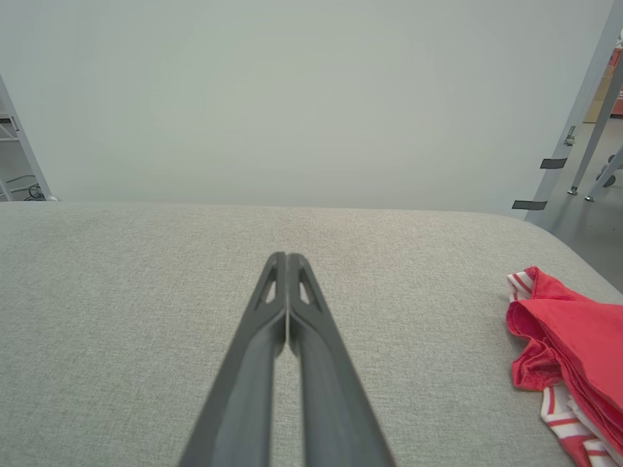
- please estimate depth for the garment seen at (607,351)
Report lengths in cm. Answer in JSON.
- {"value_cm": 26.3}
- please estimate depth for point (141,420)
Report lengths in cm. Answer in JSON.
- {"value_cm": 22.0}
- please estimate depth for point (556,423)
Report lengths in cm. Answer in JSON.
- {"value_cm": 24.0}
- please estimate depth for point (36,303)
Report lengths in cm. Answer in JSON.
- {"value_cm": 29.9}
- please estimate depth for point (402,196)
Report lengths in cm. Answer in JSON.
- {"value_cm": 72.1}
